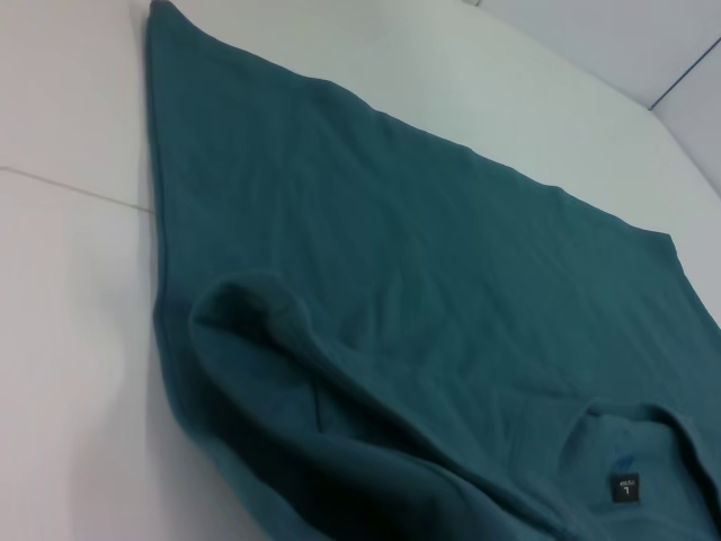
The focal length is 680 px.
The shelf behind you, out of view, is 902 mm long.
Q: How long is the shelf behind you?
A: The shelf behind me is 902 mm long.
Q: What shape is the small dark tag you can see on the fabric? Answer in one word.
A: Square
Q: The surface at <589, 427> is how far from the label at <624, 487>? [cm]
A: 3.6 cm.
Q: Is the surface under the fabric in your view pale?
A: Yes, the surface under the fabric is pale.
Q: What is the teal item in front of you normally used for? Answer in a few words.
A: Wearing as clothing
